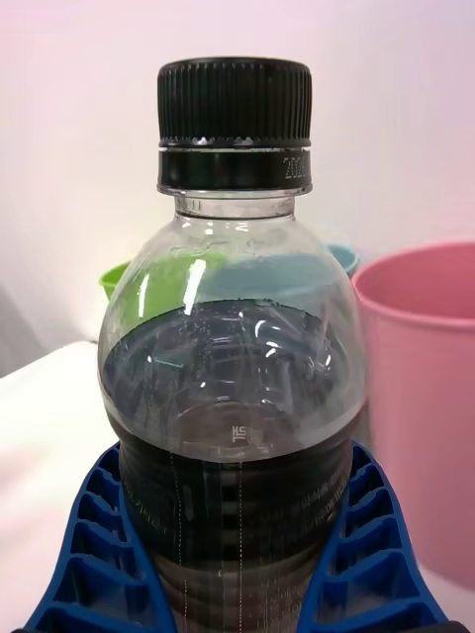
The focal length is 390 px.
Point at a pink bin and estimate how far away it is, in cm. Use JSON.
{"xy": [420, 323], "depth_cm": 21.8}
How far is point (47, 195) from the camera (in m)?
0.76
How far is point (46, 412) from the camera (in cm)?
67.8
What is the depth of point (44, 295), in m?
0.95
